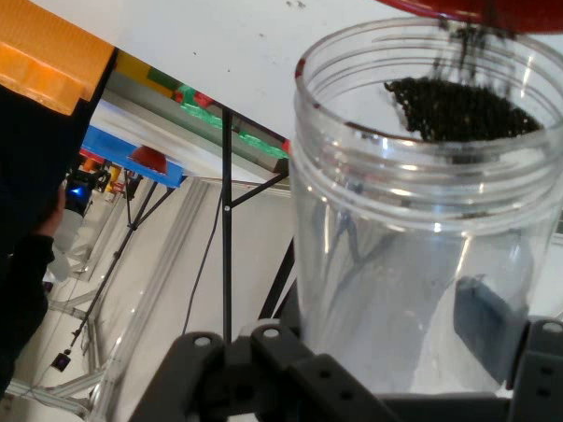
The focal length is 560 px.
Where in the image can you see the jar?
(423, 263)

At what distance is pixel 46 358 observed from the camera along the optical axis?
4.748 metres

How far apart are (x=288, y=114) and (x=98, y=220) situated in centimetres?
465.5

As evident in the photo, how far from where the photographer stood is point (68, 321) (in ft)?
15.777

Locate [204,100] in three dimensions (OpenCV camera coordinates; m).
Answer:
(-0.148, -0.214, 1.090)

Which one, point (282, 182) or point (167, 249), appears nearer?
point (282, 182)

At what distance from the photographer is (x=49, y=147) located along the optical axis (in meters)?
0.966

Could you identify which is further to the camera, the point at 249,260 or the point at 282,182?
the point at 249,260

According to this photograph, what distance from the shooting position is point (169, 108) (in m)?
1.310

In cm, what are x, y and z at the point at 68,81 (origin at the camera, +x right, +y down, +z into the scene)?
(-31.1, -18.9, 83.0)

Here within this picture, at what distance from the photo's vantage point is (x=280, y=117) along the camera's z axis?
729 millimetres

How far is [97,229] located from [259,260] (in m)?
3.446

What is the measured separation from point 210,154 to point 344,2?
1061mm

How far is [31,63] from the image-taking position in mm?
810

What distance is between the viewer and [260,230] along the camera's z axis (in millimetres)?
2099

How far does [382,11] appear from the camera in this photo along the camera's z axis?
35.2cm

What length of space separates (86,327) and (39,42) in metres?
4.198
